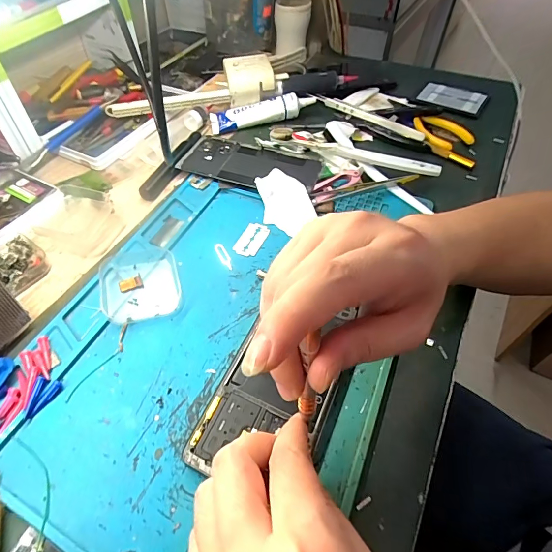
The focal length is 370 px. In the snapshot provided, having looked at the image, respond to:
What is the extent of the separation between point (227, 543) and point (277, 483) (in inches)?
1.14

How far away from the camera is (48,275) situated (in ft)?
1.059

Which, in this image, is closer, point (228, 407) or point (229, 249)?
point (228, 407)

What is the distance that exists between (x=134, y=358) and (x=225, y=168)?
228 mm

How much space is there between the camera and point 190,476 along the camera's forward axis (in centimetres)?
22.6

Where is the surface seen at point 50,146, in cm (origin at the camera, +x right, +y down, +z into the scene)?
(-28.1, -16.1, 43.4)

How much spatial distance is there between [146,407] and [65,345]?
84 mm

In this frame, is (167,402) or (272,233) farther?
(272,233)

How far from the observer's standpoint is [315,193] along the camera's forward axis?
37.7 centimetres

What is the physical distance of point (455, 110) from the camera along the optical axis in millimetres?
487

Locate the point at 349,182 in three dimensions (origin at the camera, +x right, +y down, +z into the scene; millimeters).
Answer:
(74, -97, 390)

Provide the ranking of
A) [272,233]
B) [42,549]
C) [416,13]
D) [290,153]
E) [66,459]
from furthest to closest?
[416,13] → [290,153] → [272,233] → [66,459] → [42,549]

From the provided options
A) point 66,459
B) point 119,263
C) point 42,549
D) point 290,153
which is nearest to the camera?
point 42,549

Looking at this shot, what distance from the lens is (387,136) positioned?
45.2 cm

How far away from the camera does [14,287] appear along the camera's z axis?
0.306m

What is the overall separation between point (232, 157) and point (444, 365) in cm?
29.4

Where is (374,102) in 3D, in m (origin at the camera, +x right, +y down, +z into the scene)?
(0.129, -0.234, 0.505)

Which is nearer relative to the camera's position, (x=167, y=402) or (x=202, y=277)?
(x=167, y=402)

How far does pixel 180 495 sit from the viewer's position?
221mm

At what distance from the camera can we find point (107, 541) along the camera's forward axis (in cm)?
20.4

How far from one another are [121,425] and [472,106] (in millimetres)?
533

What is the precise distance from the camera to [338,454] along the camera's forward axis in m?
0.239

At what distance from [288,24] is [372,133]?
0.247 metres
